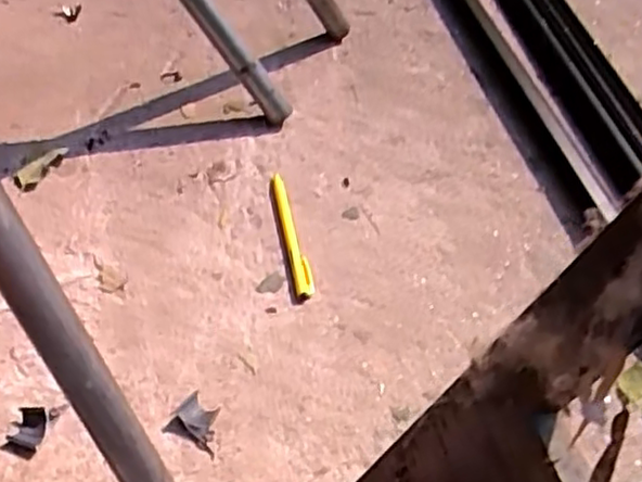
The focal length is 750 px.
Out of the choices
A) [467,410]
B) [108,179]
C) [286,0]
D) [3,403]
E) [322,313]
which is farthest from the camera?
[286,0]

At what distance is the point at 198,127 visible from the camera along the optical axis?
2.227 feet

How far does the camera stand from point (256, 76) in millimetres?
660

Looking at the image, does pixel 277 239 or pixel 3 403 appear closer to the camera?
pixel 3 403

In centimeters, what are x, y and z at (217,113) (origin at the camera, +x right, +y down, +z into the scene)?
(-9.7, -11.9, 69.3)

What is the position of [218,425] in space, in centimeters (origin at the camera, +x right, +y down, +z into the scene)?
(-6.9, 12.4, 50.0)

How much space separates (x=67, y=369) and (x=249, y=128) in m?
0.377

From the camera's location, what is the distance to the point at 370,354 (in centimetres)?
55.2

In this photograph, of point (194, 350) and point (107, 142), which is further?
point (107, 142)

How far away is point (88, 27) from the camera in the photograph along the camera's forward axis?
0.751 meters

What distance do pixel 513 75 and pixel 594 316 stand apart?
0.628 metres

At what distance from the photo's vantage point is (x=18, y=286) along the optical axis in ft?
1.087

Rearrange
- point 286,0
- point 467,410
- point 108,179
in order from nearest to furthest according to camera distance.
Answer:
point 467,410, point 108,179, point 286,0

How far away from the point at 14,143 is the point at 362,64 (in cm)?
34.2

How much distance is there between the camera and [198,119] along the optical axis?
688 mm

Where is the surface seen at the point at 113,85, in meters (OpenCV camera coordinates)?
(-0.196, -0.147, 0.697)

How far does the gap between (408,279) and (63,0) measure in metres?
0.457

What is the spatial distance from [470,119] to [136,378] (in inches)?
15.71

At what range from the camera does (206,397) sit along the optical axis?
51.1 centimetres

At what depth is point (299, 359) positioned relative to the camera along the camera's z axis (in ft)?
1.765

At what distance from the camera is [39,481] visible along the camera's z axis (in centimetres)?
46.9

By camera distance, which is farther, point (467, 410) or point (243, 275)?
point (243, 275)
